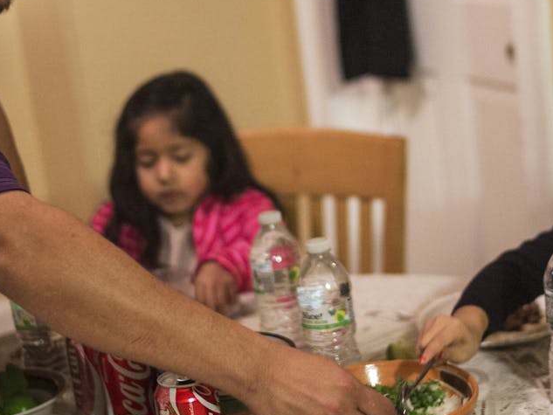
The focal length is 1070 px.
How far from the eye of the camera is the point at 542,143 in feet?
10.8

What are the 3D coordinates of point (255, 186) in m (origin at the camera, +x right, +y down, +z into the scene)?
(-0.05, -0.05, 2.56)

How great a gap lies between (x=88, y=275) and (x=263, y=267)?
635mm

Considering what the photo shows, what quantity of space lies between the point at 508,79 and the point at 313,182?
1.17 m

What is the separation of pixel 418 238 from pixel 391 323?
7.47 ft

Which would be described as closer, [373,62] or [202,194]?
[202,194]

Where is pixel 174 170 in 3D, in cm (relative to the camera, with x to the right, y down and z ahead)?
(-24, -9, 254)

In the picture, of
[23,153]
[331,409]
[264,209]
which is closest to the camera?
[331,409]

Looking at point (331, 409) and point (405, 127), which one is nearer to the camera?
point (331, 409)

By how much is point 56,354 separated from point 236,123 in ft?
8.03

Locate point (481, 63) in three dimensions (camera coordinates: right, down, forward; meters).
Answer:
(0.71, -0.50, 3.63)

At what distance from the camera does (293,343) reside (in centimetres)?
175

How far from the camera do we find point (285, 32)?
14.3 ft

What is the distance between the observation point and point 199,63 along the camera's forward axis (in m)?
4.10

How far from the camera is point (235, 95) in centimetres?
424

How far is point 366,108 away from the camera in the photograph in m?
4.30

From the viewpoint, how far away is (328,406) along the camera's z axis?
1.32 metres

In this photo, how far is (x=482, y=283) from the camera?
1735mm

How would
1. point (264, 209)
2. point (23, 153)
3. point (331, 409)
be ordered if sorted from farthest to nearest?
point (23, 153)
point (264, 209)
point (331, 409)

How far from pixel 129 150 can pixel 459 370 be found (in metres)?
1.31

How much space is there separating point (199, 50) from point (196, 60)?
1.7 inches

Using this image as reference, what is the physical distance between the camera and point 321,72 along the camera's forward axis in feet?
13.9

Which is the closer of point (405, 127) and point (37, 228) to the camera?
point (37, 228)
